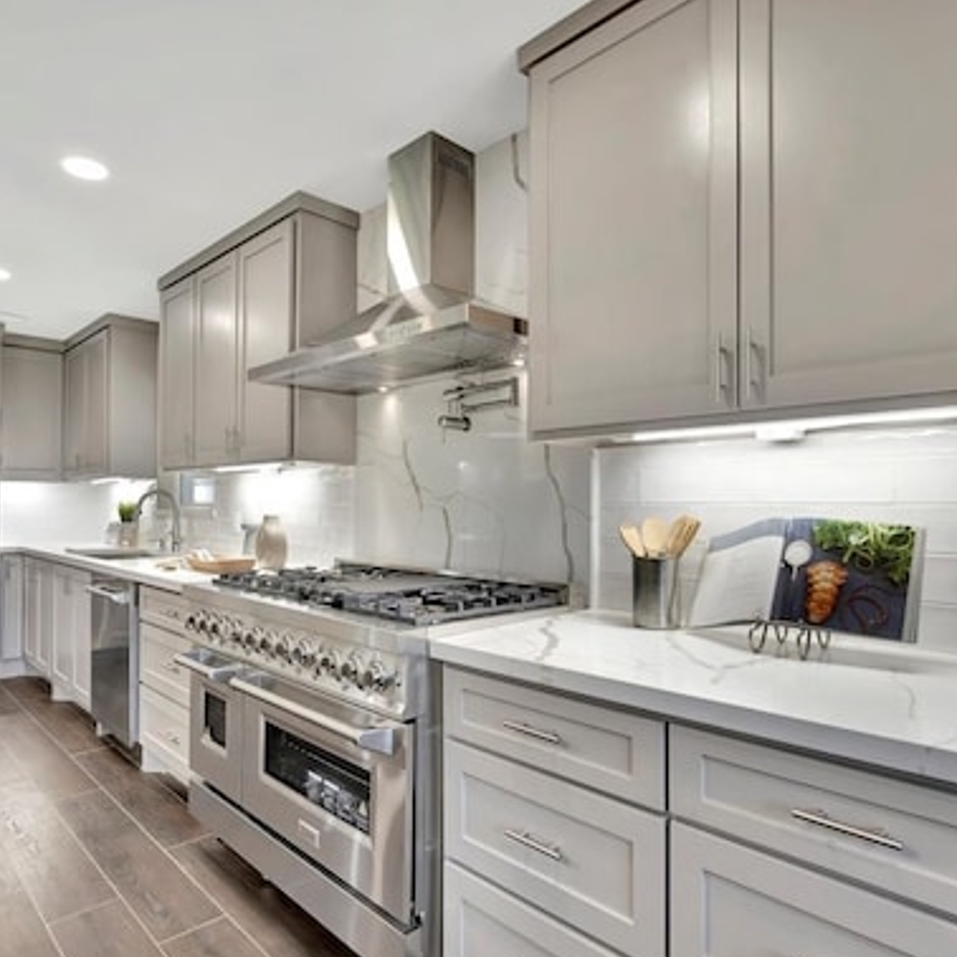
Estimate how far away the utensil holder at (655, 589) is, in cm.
167.9
